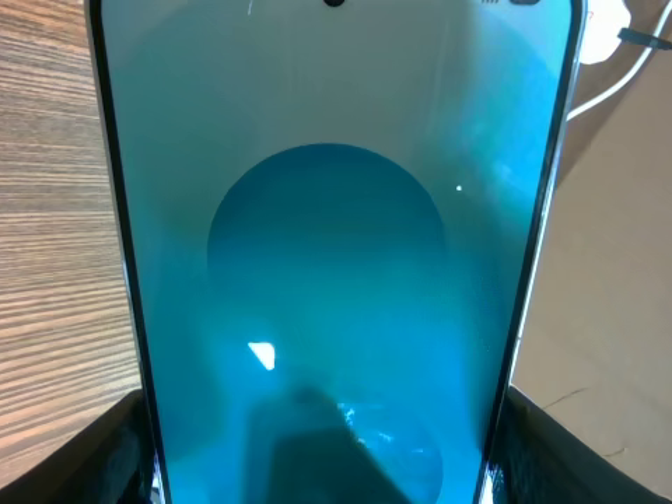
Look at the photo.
| pixel (x=202, y=227)/pixel (x=583, y=245) farther from lens | Pixel (x=583, y=245). |
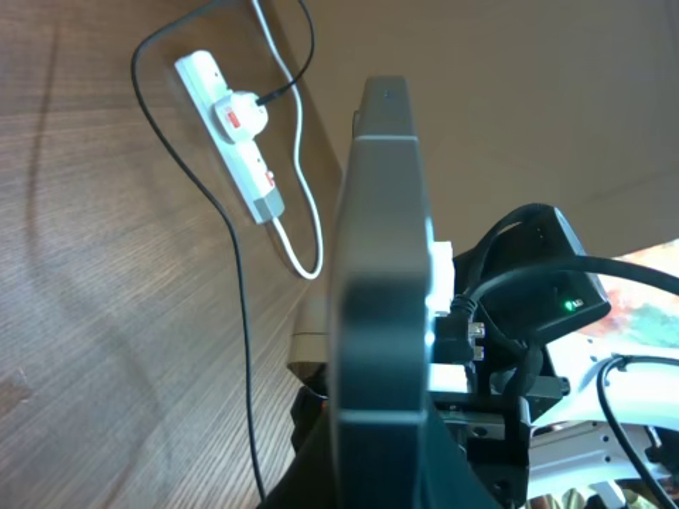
| pixel (x=343, y=144)/pixel (x=242, y=393) farther from lens | Pixel (x=343, y=144). |
